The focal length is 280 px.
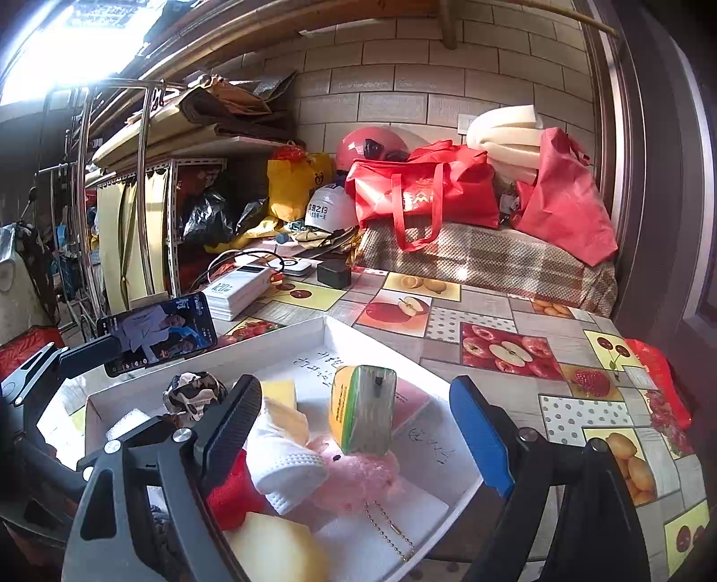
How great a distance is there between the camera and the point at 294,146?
0.820 metres

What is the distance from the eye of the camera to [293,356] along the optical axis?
1.063ft

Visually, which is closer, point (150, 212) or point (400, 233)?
point (400, 233)

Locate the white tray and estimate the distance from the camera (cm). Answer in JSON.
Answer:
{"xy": [343, 345], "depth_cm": 32.7}

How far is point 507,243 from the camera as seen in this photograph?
1.987ft

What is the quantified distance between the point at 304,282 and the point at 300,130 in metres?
0.852

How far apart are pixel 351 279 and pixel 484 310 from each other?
27.1 cm

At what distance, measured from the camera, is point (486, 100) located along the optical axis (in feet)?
2.382

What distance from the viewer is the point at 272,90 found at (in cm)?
83.3

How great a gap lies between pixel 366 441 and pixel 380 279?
18.37 inches

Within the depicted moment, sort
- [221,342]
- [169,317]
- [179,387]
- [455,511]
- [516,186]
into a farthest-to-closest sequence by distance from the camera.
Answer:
[516,186] > [221,342] > [169,317] > [179,387] > [455,511]

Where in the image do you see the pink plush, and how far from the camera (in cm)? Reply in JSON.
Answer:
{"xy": [358, 477], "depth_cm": 13.9}

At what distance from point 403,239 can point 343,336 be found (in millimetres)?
439

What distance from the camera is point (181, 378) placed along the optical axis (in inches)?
8.17

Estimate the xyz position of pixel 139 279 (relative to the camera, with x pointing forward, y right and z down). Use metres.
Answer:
(1.057, -1.065, -0.121)

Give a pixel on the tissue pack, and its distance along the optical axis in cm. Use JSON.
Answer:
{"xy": [362, 410], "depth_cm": 14.4}

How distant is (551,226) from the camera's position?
1.762 feet

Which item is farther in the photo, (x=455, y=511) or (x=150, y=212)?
(x=150, y=212)

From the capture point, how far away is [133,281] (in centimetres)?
109.3

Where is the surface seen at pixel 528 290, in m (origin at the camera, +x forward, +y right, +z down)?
(0.609, 0.445, -0.033)
